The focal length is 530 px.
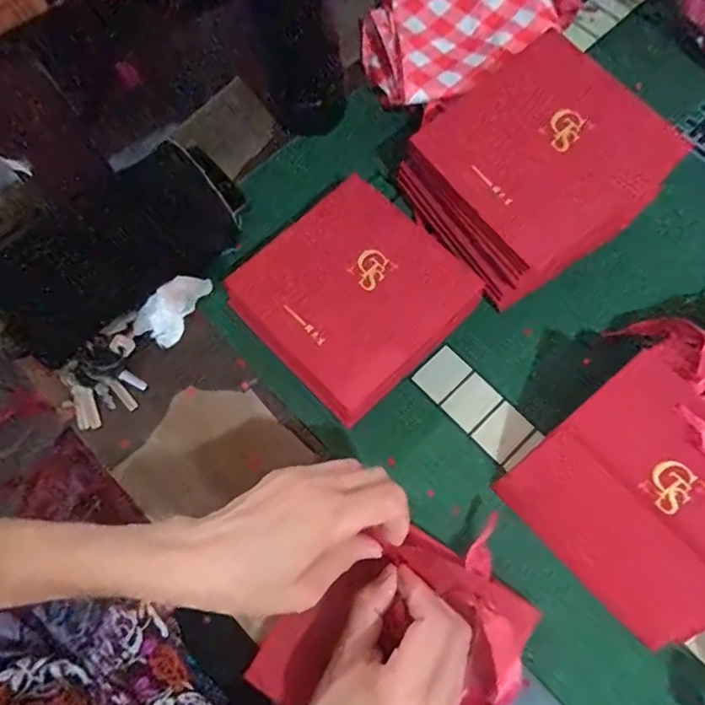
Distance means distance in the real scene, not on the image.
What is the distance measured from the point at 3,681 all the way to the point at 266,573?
8.86 inches

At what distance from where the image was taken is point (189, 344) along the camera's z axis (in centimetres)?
42.5

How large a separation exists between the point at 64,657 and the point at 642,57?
693 millimetres

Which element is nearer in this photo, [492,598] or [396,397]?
[492,598]

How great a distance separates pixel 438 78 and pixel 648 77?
0.205 m

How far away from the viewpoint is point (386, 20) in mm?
475

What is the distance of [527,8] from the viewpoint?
47.5cm

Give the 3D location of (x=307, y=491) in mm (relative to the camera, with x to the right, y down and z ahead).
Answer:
(-25, 77, 295)

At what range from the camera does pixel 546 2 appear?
0.474 meters

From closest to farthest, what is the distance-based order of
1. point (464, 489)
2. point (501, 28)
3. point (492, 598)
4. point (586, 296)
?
point (492, 598) < point (464, 489) < point (586, 296) < point (501, 28)

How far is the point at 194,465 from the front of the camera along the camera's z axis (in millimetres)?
401

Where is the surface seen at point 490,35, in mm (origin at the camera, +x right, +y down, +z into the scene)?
(122, -279, 469)

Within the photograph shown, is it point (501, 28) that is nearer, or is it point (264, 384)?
point (264, 384)

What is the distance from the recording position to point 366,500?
0.297m

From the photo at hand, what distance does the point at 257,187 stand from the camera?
51.2cm

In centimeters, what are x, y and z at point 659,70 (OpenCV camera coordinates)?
(28.2, -25.9, 48.9)

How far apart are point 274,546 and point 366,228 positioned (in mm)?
240

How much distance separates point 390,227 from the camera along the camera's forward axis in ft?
1.332

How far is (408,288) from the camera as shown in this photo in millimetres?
397

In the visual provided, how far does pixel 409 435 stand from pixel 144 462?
0.201 metres

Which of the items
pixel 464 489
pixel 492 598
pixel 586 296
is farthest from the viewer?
pixel 586 296

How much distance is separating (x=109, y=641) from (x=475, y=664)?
10.53 inches

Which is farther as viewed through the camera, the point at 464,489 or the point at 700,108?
the point at 700,108
